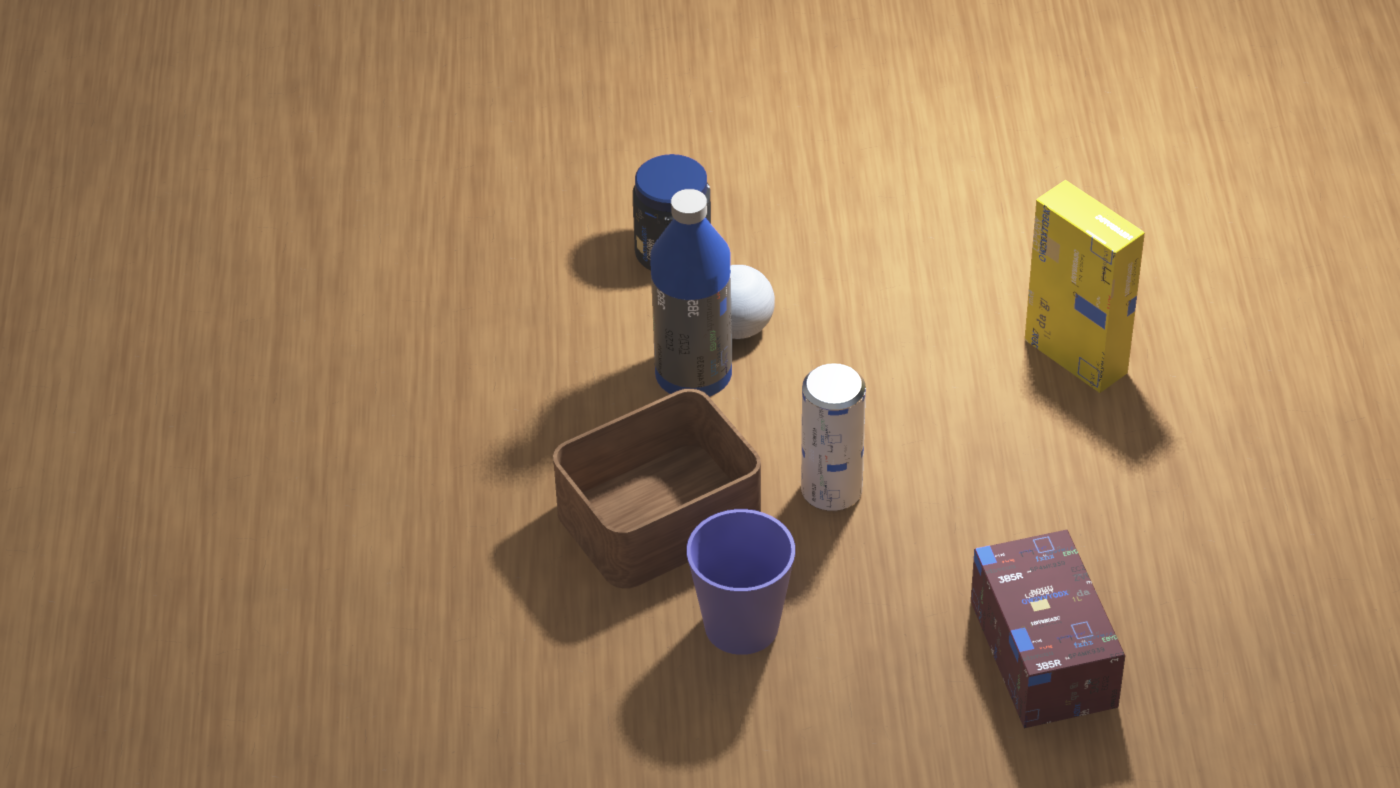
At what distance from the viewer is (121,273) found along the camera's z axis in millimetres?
2807

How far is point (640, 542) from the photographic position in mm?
2494

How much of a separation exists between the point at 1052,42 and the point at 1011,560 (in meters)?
0.753

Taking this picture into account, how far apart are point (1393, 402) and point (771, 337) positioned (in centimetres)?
55.6

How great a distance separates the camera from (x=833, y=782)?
238.5cm

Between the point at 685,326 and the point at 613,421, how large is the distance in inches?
4.48

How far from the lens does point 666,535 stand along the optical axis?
2.507 m

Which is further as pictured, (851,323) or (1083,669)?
(851,323)

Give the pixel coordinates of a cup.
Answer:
(741, 577)

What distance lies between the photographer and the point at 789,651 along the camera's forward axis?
2.478m

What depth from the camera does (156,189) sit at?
9.474ft

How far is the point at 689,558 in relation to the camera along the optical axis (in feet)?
7.951

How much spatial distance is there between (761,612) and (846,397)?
198mm

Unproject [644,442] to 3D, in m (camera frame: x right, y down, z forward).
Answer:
(-0.048, 0.042, 2.604)

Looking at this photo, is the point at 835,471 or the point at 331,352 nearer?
the point at 835,471

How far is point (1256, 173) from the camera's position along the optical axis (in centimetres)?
287.6

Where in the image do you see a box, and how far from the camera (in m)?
(1047, 628), 2.403 m

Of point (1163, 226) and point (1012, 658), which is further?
point (1163, 226)

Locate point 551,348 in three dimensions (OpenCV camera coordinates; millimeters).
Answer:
(-135, -41, 2728)
